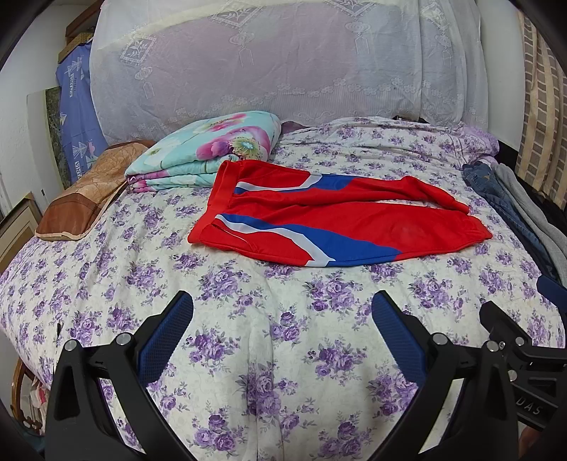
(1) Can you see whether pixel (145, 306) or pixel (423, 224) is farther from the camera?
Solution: pixel (423, 224)
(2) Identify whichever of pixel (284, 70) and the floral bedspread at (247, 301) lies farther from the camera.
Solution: pixel (284, 70)
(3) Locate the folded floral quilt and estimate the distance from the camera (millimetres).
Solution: (209, 149), 495 millimetres
